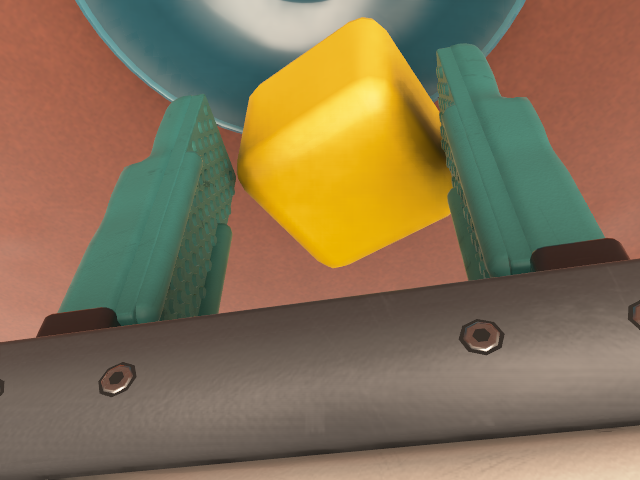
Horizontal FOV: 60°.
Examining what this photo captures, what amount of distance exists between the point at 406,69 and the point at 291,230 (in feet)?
0.19

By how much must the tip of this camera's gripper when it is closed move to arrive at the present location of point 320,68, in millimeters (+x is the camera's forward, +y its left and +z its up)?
(2, 2, 14)

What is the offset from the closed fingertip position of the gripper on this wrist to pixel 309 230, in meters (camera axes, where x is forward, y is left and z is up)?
(0.008, 0.005, -0.030)

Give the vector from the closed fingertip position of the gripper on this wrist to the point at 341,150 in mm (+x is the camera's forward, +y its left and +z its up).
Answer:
(-11, -3, -10)

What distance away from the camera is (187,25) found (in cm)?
21.4

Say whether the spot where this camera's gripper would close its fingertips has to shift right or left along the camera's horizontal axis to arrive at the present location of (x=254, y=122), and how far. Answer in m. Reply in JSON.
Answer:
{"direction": "left", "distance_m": 0.020}

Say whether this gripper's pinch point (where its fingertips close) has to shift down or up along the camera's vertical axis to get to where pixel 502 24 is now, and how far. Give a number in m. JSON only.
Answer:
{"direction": "up", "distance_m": 0.038}

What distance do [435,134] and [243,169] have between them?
0.174 ft

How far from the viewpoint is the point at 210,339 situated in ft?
0.23

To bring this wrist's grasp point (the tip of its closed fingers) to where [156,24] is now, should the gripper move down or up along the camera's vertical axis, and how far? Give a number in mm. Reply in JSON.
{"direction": "up", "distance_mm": 46}

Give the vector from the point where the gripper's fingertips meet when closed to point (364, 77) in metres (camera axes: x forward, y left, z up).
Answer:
(-0.016, -0.009, 0.006)

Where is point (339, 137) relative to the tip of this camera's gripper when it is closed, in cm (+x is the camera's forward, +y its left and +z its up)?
(-1.3, -0.3, -0.8)

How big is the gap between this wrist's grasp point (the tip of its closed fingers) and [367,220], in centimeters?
3.0

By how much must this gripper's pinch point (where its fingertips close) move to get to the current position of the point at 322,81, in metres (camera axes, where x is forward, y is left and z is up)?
(-0.005, 0.001, 0.009)

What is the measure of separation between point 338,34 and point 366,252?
6.3cm

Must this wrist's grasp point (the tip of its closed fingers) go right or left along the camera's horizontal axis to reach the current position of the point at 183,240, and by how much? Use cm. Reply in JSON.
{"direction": "left", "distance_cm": 3.0}

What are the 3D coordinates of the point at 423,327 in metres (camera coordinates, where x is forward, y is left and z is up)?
(0.064, -0.012, -0.010)

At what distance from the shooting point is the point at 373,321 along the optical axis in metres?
0.07

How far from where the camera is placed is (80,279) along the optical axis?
0.322 ft

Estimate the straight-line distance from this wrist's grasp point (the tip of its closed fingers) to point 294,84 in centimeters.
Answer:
1.5
